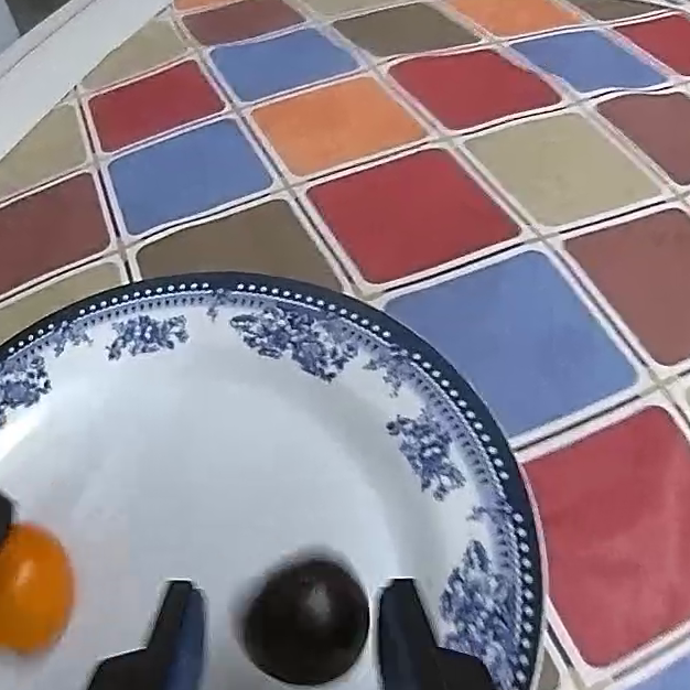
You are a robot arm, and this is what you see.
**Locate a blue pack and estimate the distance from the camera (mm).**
no blue pack in view

**Can the camera see the blue-and-white plate right now? True or false?**
true

**Give the pixel coordinates of a dark plum.**
(309,622)

